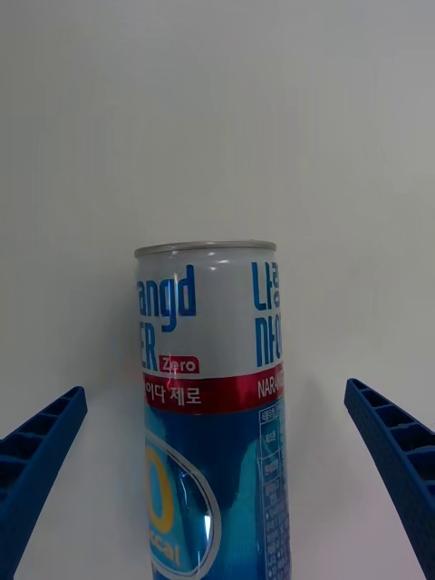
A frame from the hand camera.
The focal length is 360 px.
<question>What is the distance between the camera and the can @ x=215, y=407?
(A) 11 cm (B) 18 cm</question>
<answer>A</answer>
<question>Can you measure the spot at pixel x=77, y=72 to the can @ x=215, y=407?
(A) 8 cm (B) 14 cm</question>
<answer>B</answer>
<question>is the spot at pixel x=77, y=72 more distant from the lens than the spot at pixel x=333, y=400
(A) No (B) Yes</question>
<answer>A</answer>
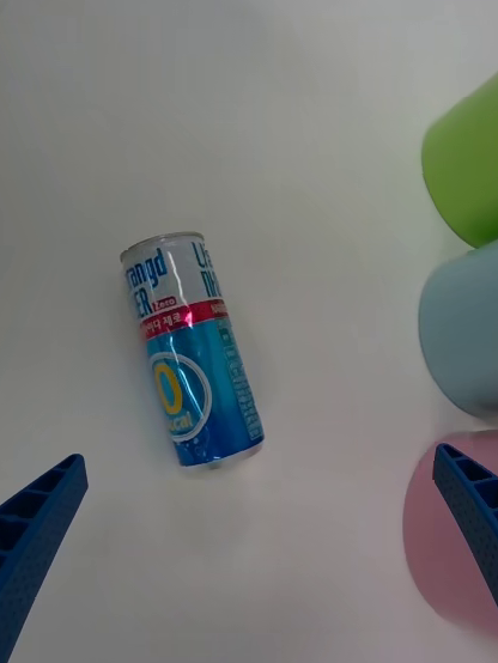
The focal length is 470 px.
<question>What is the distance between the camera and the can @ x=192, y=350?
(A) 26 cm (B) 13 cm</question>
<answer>A</answer>
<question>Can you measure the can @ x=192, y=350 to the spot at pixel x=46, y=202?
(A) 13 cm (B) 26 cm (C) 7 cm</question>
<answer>A</answer>
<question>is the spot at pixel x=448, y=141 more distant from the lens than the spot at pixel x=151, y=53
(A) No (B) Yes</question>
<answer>B</answer>
